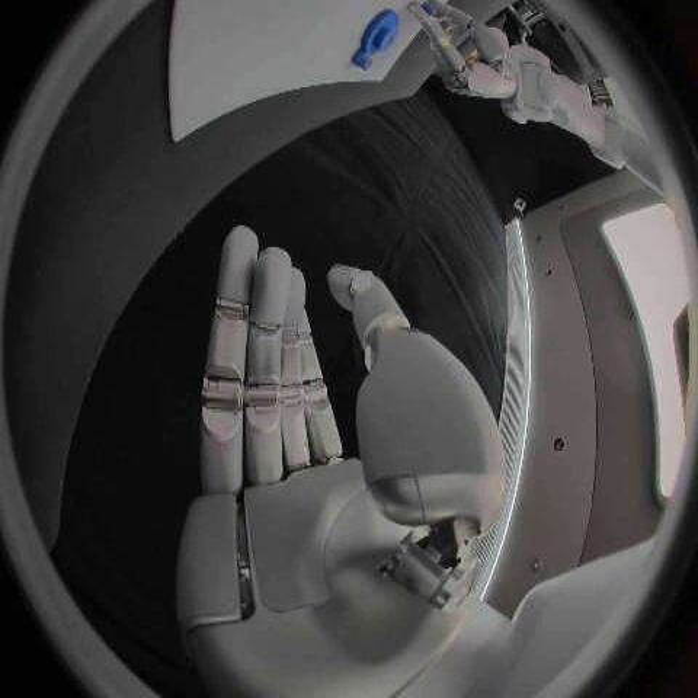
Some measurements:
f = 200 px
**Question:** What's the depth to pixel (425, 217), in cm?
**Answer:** 107.2

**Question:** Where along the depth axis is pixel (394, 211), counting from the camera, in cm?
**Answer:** 91.5

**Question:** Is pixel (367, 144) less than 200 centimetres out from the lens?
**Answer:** yes

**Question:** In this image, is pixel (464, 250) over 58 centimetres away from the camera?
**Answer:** yes

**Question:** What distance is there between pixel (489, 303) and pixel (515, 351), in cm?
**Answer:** 61.4

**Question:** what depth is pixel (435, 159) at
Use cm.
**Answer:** 134.1

